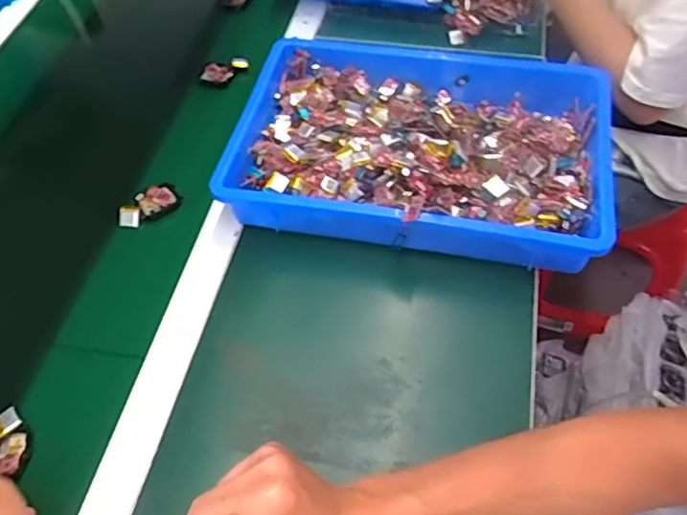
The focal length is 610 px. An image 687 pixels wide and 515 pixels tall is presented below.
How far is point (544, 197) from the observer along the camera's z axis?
57.9cm

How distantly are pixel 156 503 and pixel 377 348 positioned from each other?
218 millimetres

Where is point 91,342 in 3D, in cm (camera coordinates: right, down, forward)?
(-23.4, 7.9, 56.4)

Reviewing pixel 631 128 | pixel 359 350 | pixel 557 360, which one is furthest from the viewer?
pixel 557 360

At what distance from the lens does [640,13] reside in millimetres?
727

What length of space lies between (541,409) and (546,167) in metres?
0.54

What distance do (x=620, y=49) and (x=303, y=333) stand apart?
584 mm

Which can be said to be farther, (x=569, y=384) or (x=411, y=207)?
(x=569, y=384)

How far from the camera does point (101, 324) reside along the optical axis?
1.874 feet

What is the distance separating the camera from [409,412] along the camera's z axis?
505mm

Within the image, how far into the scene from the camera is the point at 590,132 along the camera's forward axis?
0.62 meters

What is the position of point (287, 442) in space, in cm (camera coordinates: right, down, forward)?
(-4.5, 15.0, 49.1)

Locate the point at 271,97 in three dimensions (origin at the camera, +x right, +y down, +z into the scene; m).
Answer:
(-0.081, -0.181, 0.687)

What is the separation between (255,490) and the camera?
0.38 m

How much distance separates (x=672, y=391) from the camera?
782 mm

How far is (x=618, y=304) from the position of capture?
1.44 metres

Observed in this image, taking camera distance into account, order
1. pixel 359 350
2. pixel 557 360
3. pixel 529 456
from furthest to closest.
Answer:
pixel 557 360, pixel 359 350, pixel 529 456

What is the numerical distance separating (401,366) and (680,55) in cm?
48.7

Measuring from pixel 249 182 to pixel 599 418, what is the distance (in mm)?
382

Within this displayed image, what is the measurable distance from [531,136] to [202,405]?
1.320ft

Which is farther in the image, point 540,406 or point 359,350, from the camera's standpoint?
point 540,406

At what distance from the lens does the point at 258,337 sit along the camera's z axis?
0.55m

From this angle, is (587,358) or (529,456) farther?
(587,358)
